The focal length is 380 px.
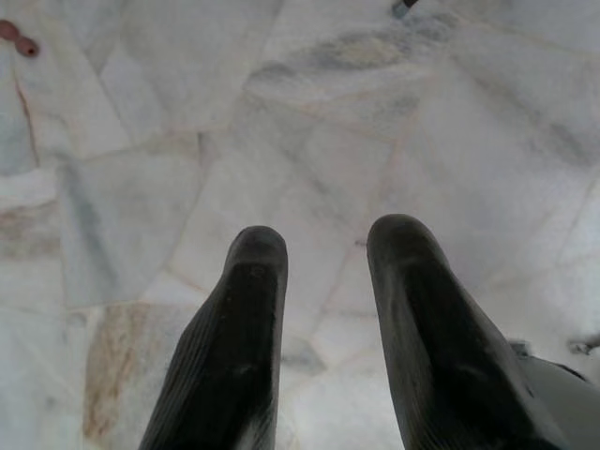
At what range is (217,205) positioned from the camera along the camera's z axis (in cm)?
73.6

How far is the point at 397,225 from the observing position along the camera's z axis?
0.093m

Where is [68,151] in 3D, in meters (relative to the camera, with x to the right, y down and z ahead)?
(-0.515, -0.164, 0.836)

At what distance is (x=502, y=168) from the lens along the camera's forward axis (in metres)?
0.627

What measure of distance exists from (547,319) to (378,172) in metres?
0.358

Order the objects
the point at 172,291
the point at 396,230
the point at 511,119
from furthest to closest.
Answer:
the point at 172,291 → the point at 511,119 → the point at 396,230

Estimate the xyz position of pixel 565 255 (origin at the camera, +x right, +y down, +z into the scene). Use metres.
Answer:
(0.420, 0.048, 0.597)

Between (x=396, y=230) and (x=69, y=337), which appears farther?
(x=69, y=337)

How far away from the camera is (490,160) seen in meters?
0.632

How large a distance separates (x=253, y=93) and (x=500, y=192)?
48.5cm

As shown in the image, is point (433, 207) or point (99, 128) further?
point (99, 128)

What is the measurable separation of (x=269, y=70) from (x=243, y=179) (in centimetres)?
22.1

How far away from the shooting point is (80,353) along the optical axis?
78.6cm

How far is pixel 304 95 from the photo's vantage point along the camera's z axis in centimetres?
71.2

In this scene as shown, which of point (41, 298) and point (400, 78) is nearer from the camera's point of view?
point (400, 78)

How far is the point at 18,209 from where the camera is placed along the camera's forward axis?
850mm

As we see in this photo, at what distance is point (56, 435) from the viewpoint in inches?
30.95

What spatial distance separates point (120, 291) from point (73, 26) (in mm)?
612

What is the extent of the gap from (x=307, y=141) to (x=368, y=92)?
0.142 meters

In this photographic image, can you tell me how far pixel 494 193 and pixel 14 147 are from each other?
101.4 centimetres

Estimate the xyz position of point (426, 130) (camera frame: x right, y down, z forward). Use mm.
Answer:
(217, -165, 657)

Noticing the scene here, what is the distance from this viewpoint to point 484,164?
2.077ft

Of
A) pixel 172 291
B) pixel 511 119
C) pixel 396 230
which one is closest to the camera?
pixel 396 230
